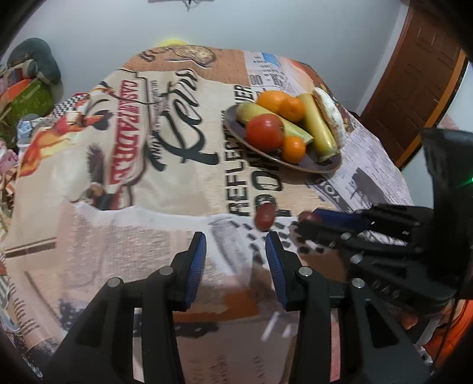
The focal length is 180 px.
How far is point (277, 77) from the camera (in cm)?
41.0
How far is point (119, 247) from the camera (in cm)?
12.9
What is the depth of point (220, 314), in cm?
11.3
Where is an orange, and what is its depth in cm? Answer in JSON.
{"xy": [293, 144], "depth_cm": 20.3}
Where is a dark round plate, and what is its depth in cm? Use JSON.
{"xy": [311, 163], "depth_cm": 23.5}
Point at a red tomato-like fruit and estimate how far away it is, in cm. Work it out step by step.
Pixel: (265, 130)
Opposite edges: (245, 133), (283, 133)
Size in the image = 283 - 245 = 38 px
Actual size ≈ 4.4 cm
Depth = focal length × actual size / size in the image = 180 × 4.4 / 38 = 20.8 cm
